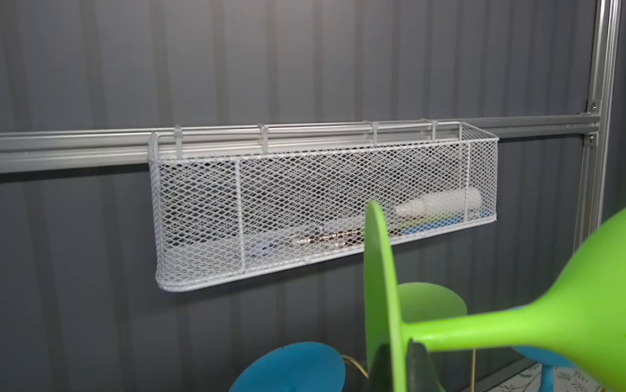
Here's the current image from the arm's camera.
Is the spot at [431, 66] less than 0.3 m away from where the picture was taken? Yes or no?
No
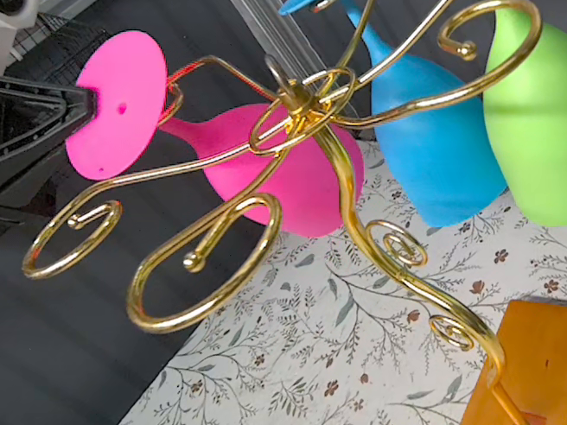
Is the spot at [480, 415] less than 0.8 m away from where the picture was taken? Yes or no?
Yes
